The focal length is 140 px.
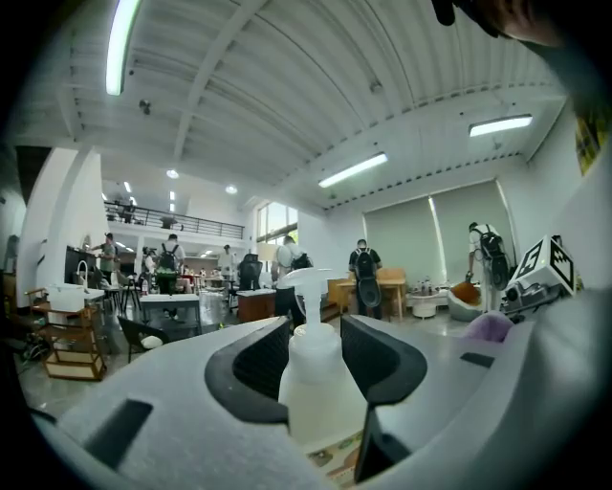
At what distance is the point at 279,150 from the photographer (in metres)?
2.042

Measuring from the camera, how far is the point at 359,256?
2.337m

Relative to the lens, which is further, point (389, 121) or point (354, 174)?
point (354, 174)

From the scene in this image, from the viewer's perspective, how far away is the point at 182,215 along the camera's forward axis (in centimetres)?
502.6

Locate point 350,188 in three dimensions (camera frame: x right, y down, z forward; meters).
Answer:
(0.914, -1.373, 3.303)

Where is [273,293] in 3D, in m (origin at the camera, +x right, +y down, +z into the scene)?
(-0.630, 0.793, 2.259)

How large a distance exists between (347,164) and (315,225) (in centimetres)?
258.4

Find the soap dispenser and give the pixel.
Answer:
[320, 397]

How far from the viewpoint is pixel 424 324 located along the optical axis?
187.9cm

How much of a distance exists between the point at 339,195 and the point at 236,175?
2491 millimetres

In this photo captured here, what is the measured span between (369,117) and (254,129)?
1540 millimetres

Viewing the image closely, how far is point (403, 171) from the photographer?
2.585m

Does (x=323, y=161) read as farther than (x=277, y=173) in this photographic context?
No

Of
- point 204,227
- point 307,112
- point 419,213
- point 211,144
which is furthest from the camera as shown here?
point 204,227

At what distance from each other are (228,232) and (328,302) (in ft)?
16.384

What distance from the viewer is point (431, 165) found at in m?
2.237

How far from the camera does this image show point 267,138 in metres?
1.763

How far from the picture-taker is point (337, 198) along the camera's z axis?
151.14 inches
